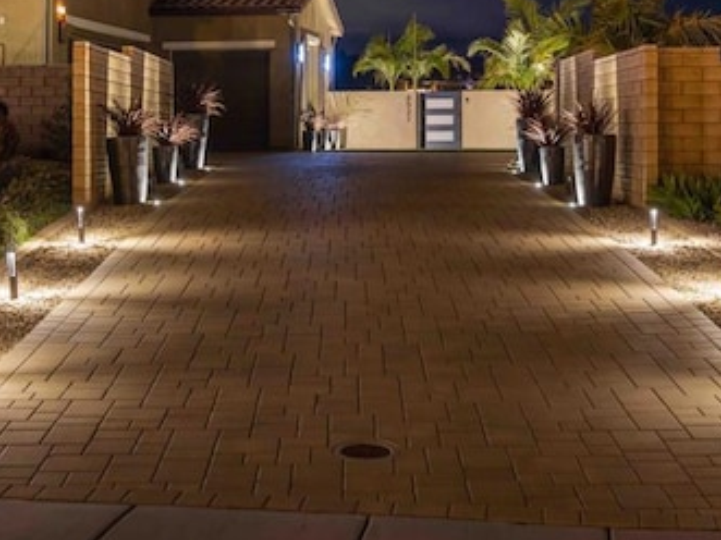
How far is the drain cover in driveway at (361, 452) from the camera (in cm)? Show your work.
Edges: (337, 450), (392, 452)
Physical span ~ 26.5 cm
Apparent span = sqrt((392 - 337)**2 + (452 - 450)**2) = 55 px
Focal length ~ 1340 px
Depth = focal length * physical span / apparent span = 1340 * 26.5 / 55 = 645.6 cm
